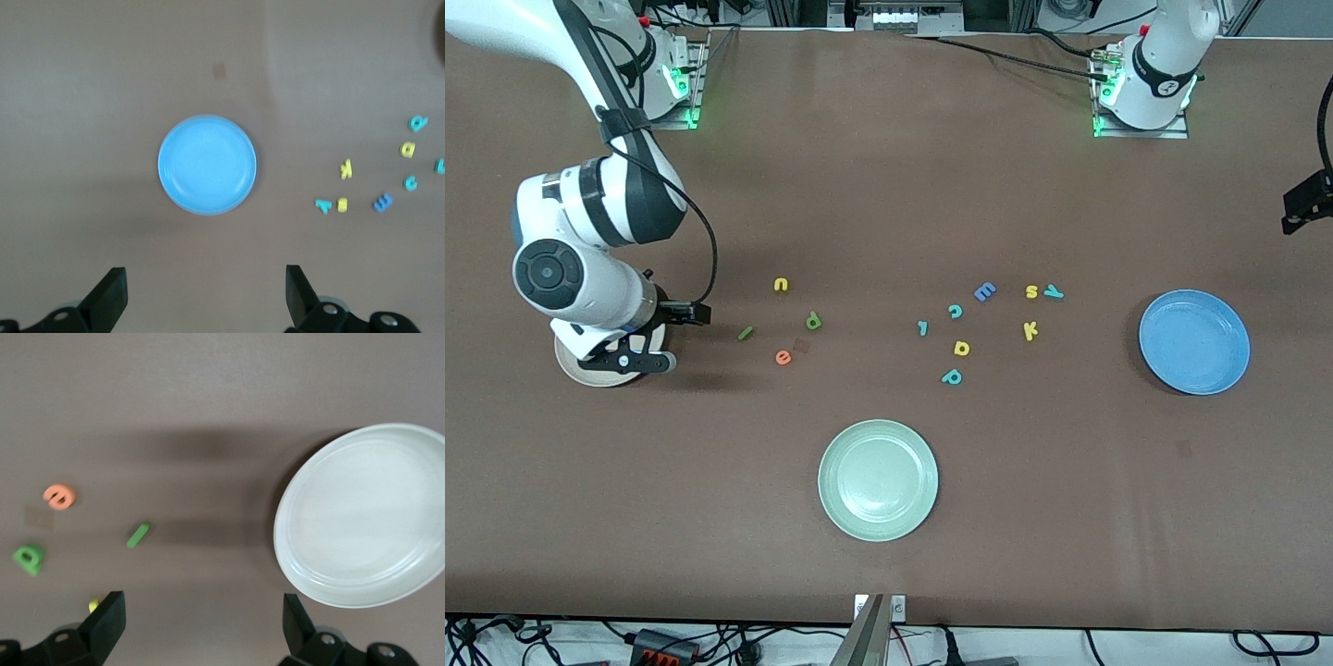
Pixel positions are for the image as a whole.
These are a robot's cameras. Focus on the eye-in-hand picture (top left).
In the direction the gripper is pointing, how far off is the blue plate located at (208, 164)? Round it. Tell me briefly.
40 cm forward.
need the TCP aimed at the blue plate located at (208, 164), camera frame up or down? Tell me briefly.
That's a move up.
